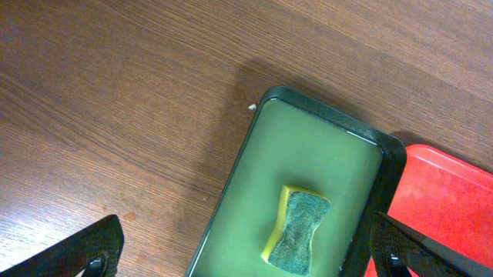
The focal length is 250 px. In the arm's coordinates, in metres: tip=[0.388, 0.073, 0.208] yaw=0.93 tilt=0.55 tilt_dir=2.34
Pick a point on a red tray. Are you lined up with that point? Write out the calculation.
Red tray: at (442, 201)
Going straight down, the gripper lands at: (230, 182)
Gap right in the image ≈ 0.289 m
Gap up in the image ≈ -0.026 m
Image right, in the arm's axes = (cos(yaw), sin(yaw)) = (cos(0.93), sin(0.93)) = (0.598, 0.802)
Image up, in the arm's axes = (-sin(yaw), cos(yaw)) = (-0.802, 0.598)
Move = gap right × image right + gap up × image up = 0.289 × (0.598, 0.802) + (-0.026) × (-0.802, 0.598) = (0.194, 0.216) m
Goal = tip + move = (0.388, 0.073) + (0.194, 0.216) = (0.582, 0.289) m
Length of the move = √(0.194² + 0.216²) = 0.290 m
Lined up (within 0.02 m)? 0.290 ≥ 0.02, so no
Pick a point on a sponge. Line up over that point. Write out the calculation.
Sponge: at (303, 205)
Going straight down, the gripper lands at: (230, 182)
Gap right in the image ≈ 0.086 m
Gap up in the image ≈ -0.025 m
Image right, in the arm's axes = (cos(yaw), sin(yaw)) = (cos(0.93), sin(0.93)) = (0.598, 0.802)
Image up, in the arm's axes = (-sin(yaw), cos(yaw)) = (-0.802, 0.598)
Move = gap right × image right + gap up × image up = 0.086 × (0.598, 0.802) + (-0.025) × (-0.802, 0.598) = (0.071, 0.054) m
Goal = tip + move = (0.388, 0.073) + (0.071, 0.054) = (0.459, 0.127) m
Length of the move = √(0.071² + 0.054²) = 0.089 m
Already lined up (within 0.02 m)? 0.089 ≥ 0.02, so no
